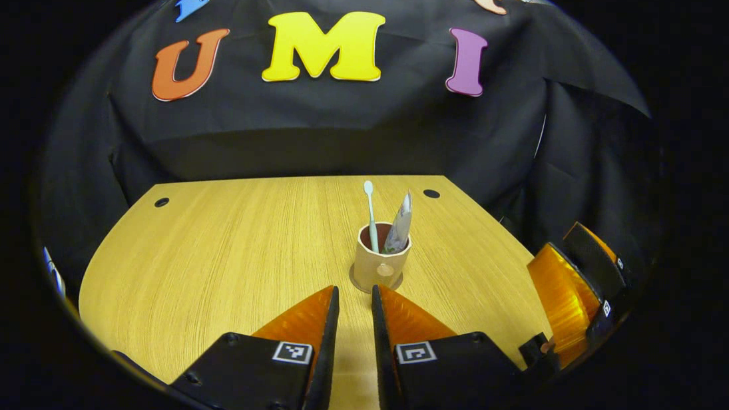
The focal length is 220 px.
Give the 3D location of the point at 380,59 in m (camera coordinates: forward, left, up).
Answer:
(0.461, -0.048, 0.459)

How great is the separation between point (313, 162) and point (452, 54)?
1.958ft

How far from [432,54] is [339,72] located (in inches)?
11.45

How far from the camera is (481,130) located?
633 millimetres

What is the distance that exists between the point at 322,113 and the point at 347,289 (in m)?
0.498

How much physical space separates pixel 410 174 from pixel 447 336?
664 millimetres

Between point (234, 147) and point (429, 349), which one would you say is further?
point (234, 147)

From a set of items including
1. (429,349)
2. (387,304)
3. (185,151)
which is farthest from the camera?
(185,151)

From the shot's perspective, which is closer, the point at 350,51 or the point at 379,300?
the point at 379,300

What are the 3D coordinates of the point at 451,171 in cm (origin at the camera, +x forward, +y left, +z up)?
(70.8, -31.0, 13.6)

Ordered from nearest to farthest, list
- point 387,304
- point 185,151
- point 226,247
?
1. point 387,304
2. point 226,247
3. point 185,151

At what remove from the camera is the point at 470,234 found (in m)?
0.469

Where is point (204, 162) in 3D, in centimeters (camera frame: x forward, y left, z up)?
(53.1, 51.3, 15.7)

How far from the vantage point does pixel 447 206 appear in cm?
57.4

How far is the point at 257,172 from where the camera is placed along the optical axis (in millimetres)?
590

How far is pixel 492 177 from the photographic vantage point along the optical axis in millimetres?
754

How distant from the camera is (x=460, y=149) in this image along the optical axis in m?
0.663

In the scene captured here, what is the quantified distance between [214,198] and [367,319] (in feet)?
1.725

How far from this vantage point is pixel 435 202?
1.918 feet

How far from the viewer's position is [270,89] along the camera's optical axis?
460 millimetres

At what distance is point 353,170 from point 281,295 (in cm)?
46.6

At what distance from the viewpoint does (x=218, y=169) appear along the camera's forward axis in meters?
0.556

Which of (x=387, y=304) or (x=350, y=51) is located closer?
(x=387, y=304)
